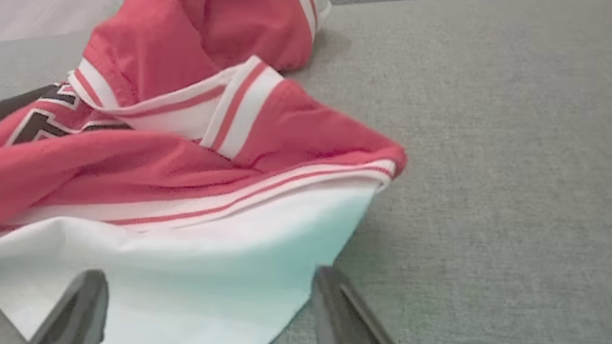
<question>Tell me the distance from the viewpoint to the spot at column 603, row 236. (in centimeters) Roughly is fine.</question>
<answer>It's 20 centimeters away.</answer>
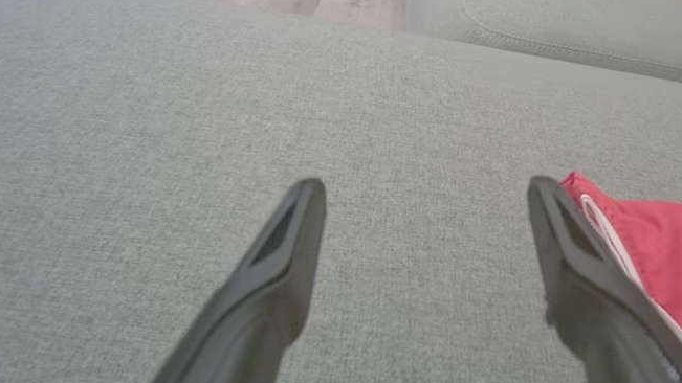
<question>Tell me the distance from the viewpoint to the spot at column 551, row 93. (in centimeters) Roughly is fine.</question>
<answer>It's 36 centimeters away.</answer>
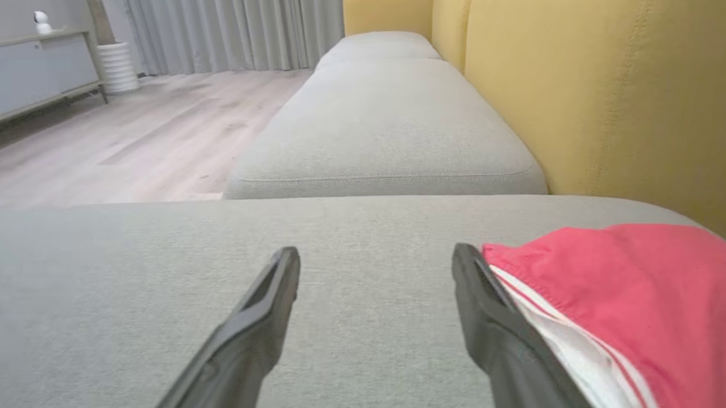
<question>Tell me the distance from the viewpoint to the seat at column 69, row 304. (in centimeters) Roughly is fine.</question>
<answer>It's 30 centimeters away.</answer>
